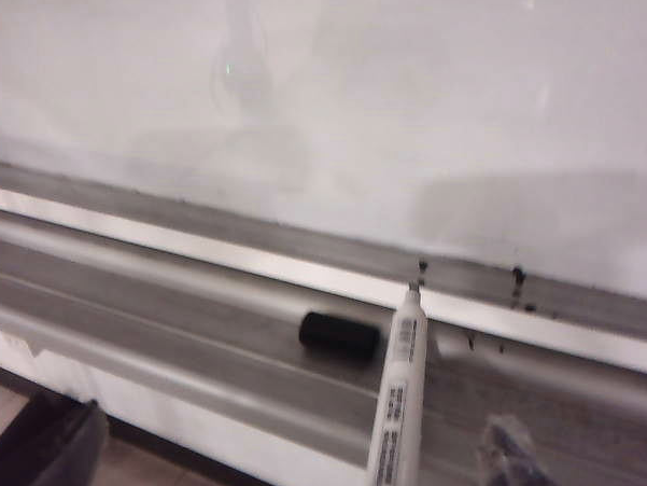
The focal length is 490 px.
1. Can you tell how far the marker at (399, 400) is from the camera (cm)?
About 15.9 cm
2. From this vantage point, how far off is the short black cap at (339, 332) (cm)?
About 20.5 cm
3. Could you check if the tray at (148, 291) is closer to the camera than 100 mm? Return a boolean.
False
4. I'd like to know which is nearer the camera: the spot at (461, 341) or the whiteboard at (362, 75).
The whiteboard at (362, 75)
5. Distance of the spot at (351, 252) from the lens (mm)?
About 213 mm
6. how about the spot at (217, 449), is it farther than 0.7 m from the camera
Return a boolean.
True
